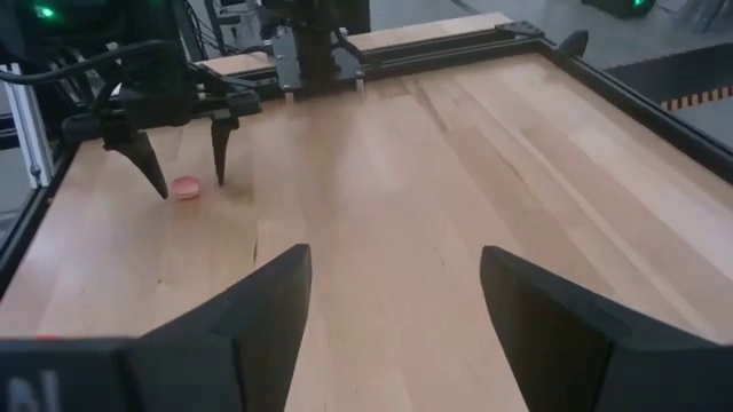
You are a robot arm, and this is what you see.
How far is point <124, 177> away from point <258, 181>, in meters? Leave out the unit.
0.173

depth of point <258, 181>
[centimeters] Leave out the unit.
43.1

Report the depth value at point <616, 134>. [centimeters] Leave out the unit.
45.0

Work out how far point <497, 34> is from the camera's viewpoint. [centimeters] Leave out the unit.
63.9

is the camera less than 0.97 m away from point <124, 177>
Yes.

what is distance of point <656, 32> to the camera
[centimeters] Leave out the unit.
247.6

